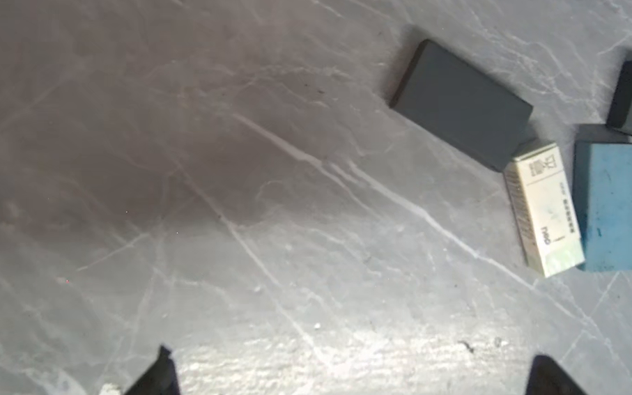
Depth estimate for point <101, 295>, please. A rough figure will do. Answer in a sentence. It's about 159 millimeters away.
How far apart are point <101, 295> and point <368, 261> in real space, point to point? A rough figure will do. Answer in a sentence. I get 85 millimeters.
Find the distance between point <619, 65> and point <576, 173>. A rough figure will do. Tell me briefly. Just about 43 millimeters.
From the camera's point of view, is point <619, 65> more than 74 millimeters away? yes
